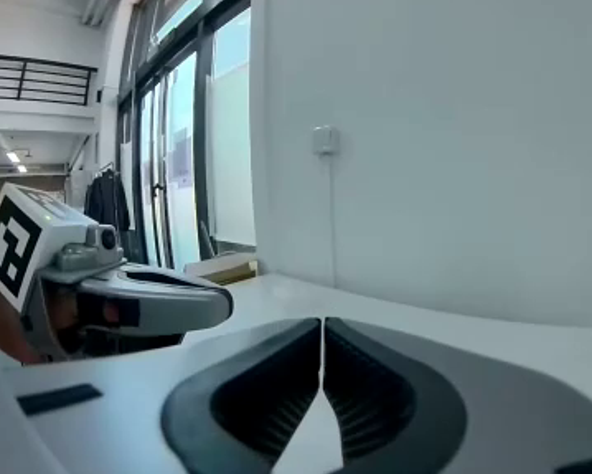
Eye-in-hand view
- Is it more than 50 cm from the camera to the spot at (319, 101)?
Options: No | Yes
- Yes
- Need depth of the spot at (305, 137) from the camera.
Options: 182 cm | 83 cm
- 83 cm
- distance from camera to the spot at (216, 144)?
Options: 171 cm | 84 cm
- 171 cm
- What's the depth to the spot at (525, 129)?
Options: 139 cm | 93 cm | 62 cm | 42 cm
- 42 cm
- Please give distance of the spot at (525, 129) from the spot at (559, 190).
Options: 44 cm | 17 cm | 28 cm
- 17 cm
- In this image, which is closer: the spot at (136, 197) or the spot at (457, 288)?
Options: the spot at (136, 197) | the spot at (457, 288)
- the spot at (457, 288)
